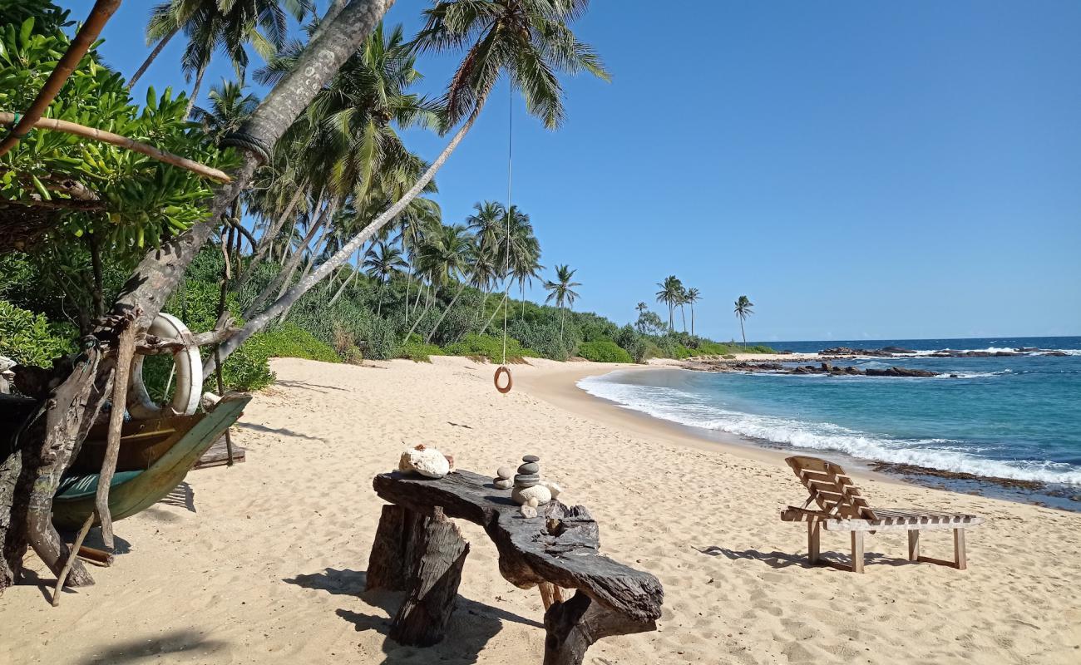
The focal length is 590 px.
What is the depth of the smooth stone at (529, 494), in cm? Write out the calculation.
Edges: (511, 498), (551, 493)
Real span ≈ 22.1 cm
Apparent span = √((551 − 511)² + (498 − 493)²) = 40 px
Distance from the camera = focal length × real span ÷ apparent span = 590 × 22.1 ÷ 40 = 326.0 cm
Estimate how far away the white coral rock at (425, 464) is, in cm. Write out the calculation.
Edges: (400, 456), (453, 467)
Real span ≈ 33.9 cm
Apparent span = √((453 − 400)² + (467 − 456)²) = 54 px
Distance from the camera = focal length × real span ÷ apparent span = 590 × 33.9 ÷ 54 = 370.4 cm
